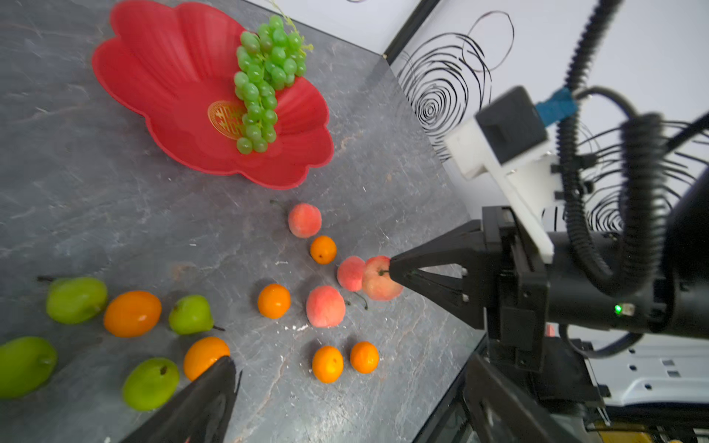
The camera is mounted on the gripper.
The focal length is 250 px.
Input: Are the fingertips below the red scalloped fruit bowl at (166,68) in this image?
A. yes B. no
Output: A.
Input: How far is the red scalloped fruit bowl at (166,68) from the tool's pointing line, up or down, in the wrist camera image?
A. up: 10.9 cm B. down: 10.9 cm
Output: A.
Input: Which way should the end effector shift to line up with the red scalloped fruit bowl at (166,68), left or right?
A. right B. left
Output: B.
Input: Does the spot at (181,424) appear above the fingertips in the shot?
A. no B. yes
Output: A.
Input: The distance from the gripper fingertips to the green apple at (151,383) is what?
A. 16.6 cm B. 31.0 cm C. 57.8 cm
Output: A.
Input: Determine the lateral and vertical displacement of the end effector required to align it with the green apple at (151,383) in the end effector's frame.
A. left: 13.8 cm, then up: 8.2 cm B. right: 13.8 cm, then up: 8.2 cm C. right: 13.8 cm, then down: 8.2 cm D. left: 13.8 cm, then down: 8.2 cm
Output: D.
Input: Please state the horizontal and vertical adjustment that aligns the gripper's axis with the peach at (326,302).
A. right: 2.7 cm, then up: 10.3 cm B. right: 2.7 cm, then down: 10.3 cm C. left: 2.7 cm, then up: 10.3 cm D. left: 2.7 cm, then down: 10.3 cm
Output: D.
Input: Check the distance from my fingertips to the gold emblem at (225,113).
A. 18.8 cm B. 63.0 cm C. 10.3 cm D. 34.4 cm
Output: D.
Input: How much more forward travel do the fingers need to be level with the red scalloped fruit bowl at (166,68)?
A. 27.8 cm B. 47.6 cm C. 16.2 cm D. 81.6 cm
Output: A.
